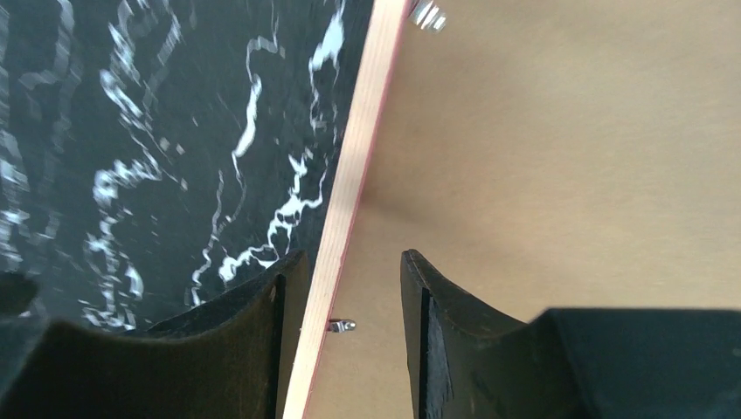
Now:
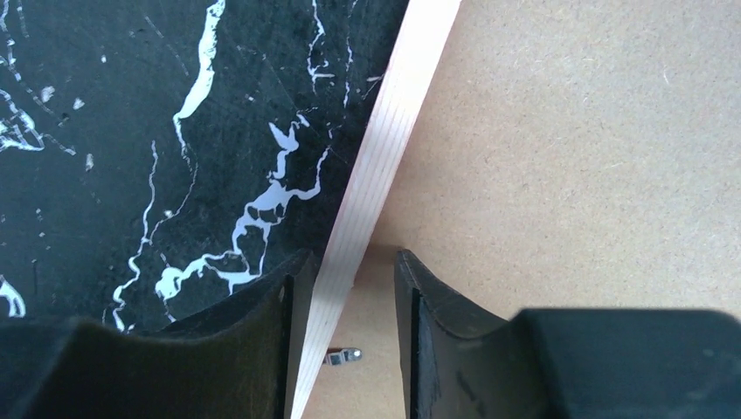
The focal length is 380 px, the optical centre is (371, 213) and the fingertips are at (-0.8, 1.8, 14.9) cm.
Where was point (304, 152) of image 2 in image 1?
[310, 174]
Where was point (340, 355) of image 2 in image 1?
[338, 324]
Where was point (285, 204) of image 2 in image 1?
[300, 211]
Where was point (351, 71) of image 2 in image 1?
[336, 121]
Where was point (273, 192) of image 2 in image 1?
[293, 202]
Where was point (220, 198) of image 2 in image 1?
[260, 207]
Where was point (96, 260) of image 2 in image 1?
[184, 252]
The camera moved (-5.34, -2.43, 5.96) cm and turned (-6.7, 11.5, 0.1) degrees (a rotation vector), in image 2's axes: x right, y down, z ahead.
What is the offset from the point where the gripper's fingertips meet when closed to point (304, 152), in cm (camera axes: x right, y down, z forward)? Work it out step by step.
Same point in image 1: (310, 174)
Lens distortion: small
Corrected for the turn = (310, 174) rotated by (6.7, -11.5, -0.1) degrees = (226, 125)
Shift in x = 226 - 304 = -78 px
Pixels from centre = 226 - 371 = -145 px
Depth = (focal length × move right - pixels from centre × move ahead) / shift = (380 × (-5.34) - (-145) × 5.96) / (-78) = (-2029.2 - (-864.2)) / (-78) = -1165 / (-78) = 14.9 cm
Right of the camera = (x - centre x) × depth / focal length = (304 - 371) × 14.9 / 380 = -2.6 cm
Down from the camera = (y - centre y) × depth / focal length = (152 - 213) × 14.9 / 380 = -2.4 cm
Offset = (right, down, depth) - fingertips = (-2.6, -2.4, 14.9) - (-0.8, 1.8, 14.9) = (-1.8, -4.2, 0.0) cm
Between the fingers? no
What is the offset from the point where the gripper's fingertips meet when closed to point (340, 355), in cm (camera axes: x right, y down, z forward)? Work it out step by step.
Same point in image 1: (338, 324)
Lens distortion: small
Corrected for the turn = (338, 324) rotated by (6.7, -11.5, -0.1) degrees = (261, 280)
Shift in x = 261 - 340 = -79 px
Pixels from centre = 261 - 371 = -110 px
Depth = (focal length × move right - pixels from centre × move ahead) / shift = (380 × (-5.34) - (-110) × 5.96) / (-79) = (-2029.2 - (-655.6)) / (-79) = -1373.6 / (-79) = 17.4 cm
Right of the camera = (x - centre x) × depth / focal length = (340 - 371) × 17.4 / 380 = -1.4 cm
Down from the camera = (y - centre y) × depth / focal length = (355 - 213) × 17.4 / 380 = 6.5 cm
Offset = (right, down, depth) - fingertips = (-1.4, 6.5, 17.4) - (-0.8, 1.8, 14.9) = (-0.6, 4.7, 2.5) cm
Between the fingers? no
